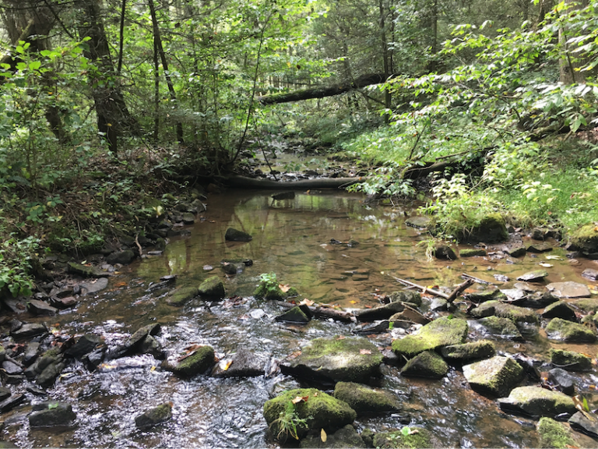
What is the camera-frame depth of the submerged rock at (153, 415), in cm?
281.6
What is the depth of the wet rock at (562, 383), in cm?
303.3
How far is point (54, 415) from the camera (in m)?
2.803
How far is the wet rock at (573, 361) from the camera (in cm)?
325.4
